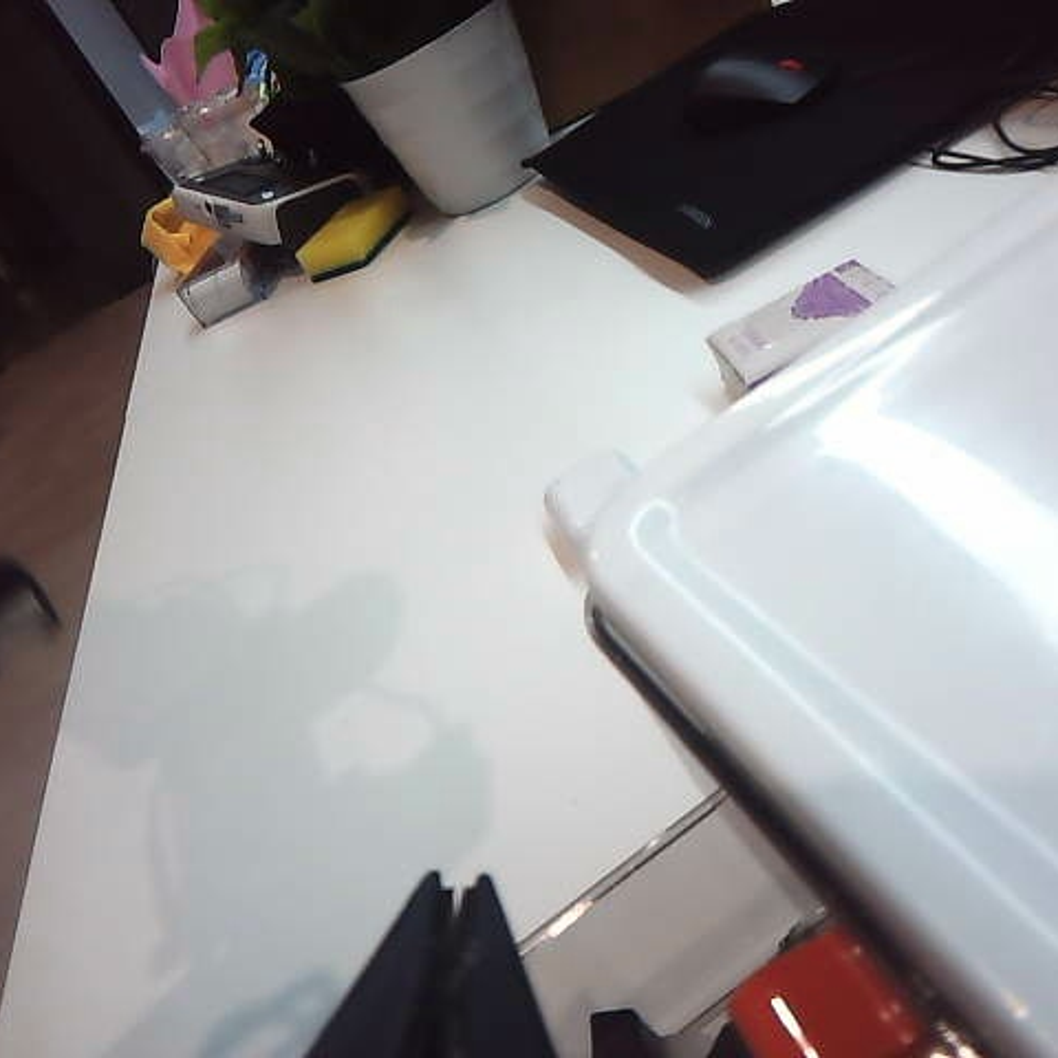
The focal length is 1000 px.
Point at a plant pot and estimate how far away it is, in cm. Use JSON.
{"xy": [457, 111], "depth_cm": 82.5}
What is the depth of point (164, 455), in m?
0.753
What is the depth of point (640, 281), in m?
0.604
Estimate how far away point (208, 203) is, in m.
1.006
